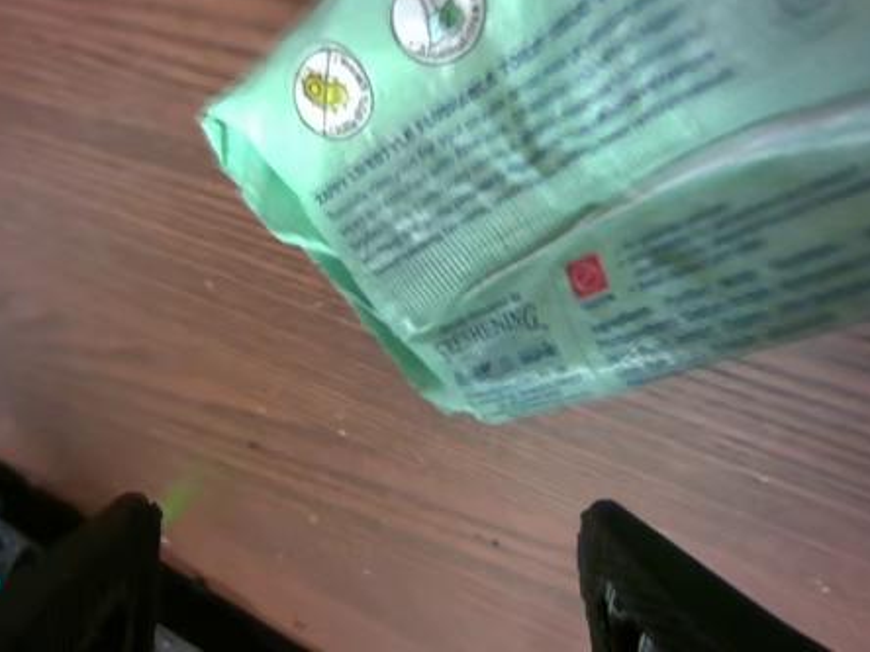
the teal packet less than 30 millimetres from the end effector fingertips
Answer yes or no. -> No.
